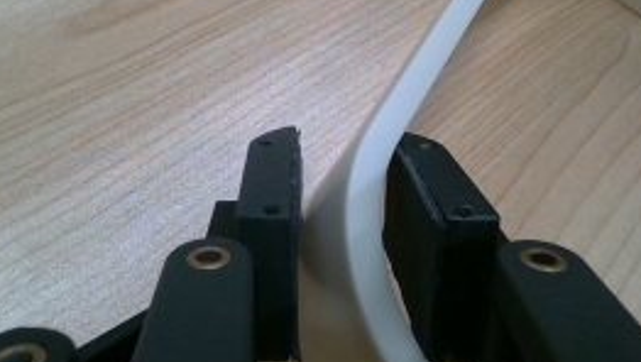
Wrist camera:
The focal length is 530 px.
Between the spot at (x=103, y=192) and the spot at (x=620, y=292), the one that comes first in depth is the spot at (x=103, y=192).
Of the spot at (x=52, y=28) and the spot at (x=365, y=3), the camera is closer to the spot at (x=52, y=28).
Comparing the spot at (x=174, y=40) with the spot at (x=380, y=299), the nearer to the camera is the spot at (x=380, y=299).
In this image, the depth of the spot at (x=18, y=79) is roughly 0.11 metres.
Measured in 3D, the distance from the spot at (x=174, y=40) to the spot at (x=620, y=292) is 0.13 metres.
